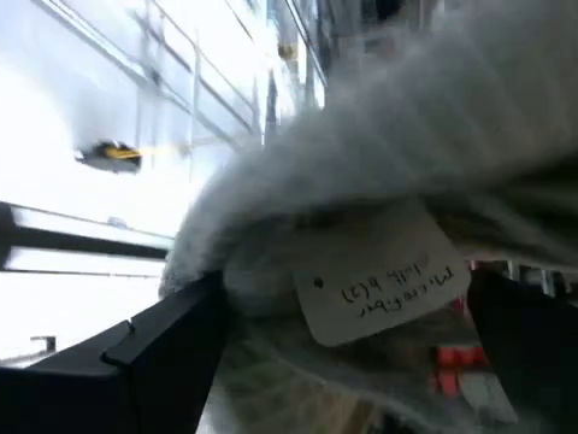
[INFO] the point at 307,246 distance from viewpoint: 10.2 cm
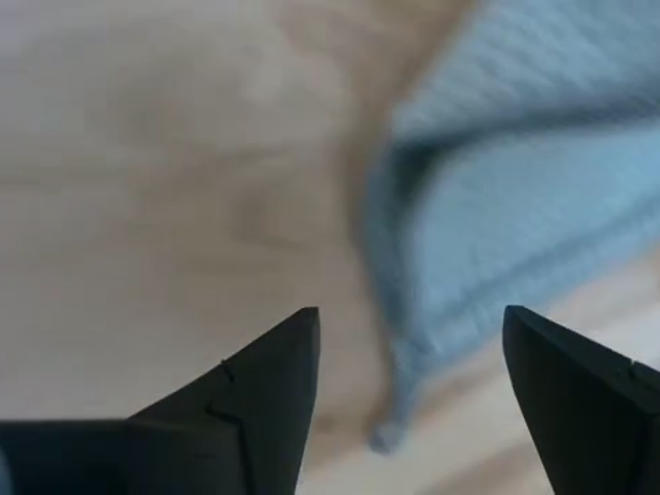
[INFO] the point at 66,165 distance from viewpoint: 9.1 cm
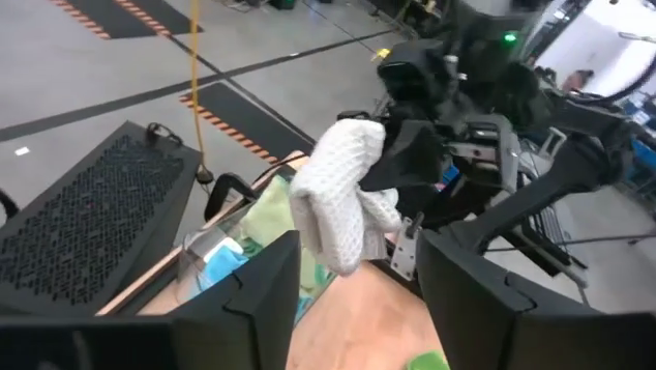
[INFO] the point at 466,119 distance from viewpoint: 28.6 cm
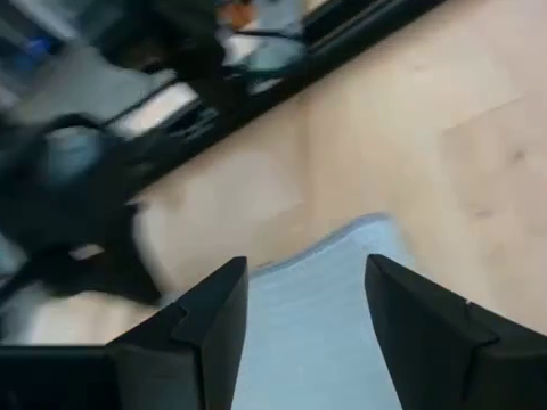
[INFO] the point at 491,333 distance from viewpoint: 6.1 cm
